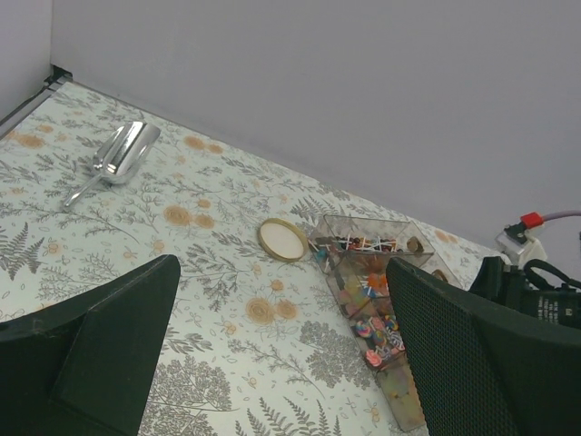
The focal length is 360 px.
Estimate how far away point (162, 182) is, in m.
0.55
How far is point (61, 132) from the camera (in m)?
0.53
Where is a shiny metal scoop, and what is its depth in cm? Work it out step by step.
Pixel: (120, 156)
Edge pixels: (94, 157), (128, 179)
Size in pixels = √((128 − 94)² + (179 − 157)²) = 40 px
True size ≈ 5.5 cm
Depth = focal length × true size ÷ size in pixels = 360 × 5.5 ÷ 40 = 49.5 cm
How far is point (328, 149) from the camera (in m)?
0.75
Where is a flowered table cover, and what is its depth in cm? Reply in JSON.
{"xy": [259, 359], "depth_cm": 41.4}
